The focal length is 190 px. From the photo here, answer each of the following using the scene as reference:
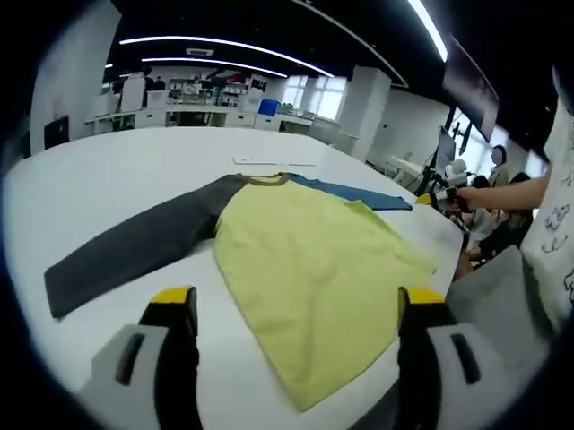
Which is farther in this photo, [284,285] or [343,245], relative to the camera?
[343,245]

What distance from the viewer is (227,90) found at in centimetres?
507.9

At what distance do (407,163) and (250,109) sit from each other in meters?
2.350

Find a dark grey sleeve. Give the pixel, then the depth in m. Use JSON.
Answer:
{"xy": [134, 251], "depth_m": 0.178}

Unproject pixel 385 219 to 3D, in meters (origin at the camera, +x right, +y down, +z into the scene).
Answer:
(0.233, 0.026, 0.451)

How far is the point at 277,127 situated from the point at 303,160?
2.126 meters

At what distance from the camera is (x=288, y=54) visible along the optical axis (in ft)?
13.616

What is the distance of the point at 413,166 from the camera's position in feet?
7.458

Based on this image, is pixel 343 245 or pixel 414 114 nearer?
pixel 343 245

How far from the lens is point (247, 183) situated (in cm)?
41.8

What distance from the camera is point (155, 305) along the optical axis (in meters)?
0.073

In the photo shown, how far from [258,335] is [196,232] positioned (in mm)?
164

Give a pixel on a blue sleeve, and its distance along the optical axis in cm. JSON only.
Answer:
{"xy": [363, 192], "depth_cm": 58.1}

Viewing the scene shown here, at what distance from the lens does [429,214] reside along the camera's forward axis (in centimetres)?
61.3

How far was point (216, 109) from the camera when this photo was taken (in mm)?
2083

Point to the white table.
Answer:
(108, 170)

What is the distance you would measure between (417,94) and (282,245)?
5881mm

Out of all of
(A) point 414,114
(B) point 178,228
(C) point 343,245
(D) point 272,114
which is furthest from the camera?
(A) point 414,114

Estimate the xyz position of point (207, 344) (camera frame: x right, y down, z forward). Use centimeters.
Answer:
(-8.1, 12.5, 12.8)

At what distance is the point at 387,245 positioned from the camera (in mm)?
342
